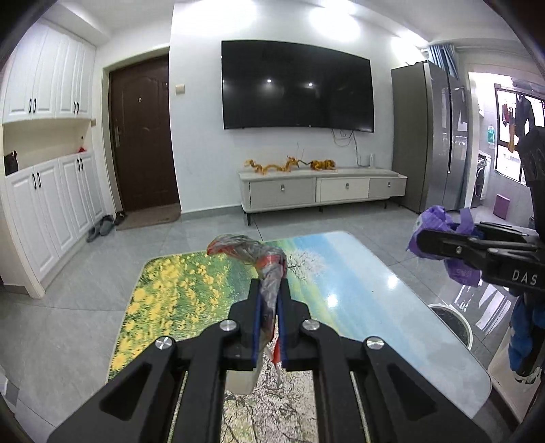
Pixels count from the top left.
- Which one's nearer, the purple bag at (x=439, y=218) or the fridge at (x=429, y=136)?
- The purple bag.
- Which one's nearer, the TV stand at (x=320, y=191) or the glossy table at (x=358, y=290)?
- The glossy table.
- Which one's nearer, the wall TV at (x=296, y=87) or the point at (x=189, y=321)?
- The point at (x=189, y=321).
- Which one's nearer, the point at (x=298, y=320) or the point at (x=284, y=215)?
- The point at (x=298, y=320).
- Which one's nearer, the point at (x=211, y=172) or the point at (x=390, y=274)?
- The point at (x=390, y=274).
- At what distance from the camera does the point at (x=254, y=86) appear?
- Approximately 1.49 m.
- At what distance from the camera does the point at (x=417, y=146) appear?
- Approximately 1.70 m.
